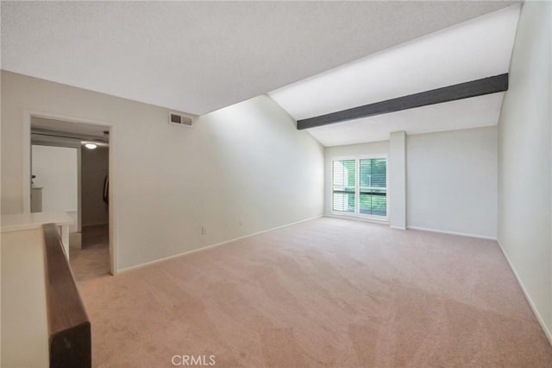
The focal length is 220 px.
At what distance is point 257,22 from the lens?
1549mm

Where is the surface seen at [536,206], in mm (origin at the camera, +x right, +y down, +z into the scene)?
(2345, 198, 1948)

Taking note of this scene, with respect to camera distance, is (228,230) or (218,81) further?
(228,230)

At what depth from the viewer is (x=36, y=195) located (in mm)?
4340

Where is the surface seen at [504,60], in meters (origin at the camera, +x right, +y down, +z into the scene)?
(3.04, -1.65, 2.89)

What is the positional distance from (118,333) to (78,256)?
2504mm

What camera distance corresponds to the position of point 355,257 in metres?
3.43

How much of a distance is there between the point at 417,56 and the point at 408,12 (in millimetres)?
2072

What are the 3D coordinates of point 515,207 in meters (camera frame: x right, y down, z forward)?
(3.01, 0.30, 2.73)

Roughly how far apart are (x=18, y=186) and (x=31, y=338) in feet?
5.38

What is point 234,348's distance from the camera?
163cm

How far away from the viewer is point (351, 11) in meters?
1.46

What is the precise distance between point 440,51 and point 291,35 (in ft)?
8.32

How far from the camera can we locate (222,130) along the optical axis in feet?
13.4

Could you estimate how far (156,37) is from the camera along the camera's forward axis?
1670 mm

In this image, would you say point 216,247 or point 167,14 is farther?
point 216,247

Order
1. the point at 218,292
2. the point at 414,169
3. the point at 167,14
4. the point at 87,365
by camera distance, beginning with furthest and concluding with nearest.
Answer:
the point at 414,169
the point at 218,292
the point at 167,14
the point at 87,365

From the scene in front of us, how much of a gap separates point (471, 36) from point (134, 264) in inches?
207

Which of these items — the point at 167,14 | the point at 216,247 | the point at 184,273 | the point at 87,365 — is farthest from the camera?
the point at 216,247

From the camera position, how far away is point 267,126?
5.02 metres

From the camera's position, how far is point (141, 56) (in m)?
1.91

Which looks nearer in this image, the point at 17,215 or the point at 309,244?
the point at 17,215

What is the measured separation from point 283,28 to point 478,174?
512cm
